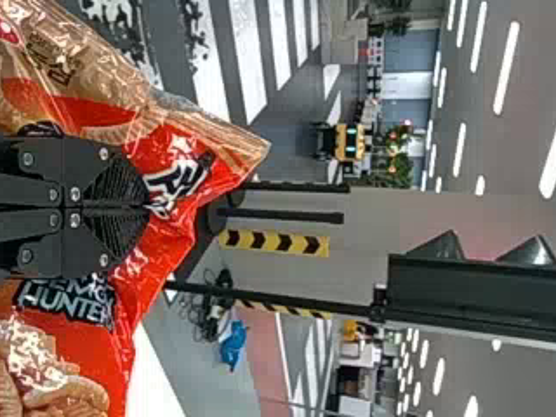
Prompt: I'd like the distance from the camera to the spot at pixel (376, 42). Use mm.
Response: roughly 12836 mm

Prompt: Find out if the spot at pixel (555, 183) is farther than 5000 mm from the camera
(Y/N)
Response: N

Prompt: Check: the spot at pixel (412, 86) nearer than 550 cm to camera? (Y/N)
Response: N

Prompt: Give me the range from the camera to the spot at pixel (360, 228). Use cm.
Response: roughly 263.5 cm

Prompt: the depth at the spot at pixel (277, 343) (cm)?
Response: roughly 449.2 cm

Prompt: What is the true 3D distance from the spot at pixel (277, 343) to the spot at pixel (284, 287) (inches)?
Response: roughly 78.1 in

